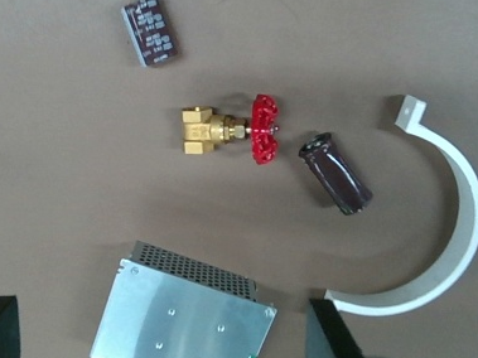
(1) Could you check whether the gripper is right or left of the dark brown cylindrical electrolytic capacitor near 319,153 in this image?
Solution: left
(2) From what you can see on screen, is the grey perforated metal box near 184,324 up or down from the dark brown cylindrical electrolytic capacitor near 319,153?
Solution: down
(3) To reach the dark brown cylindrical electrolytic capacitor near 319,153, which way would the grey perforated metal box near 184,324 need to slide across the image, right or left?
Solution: right
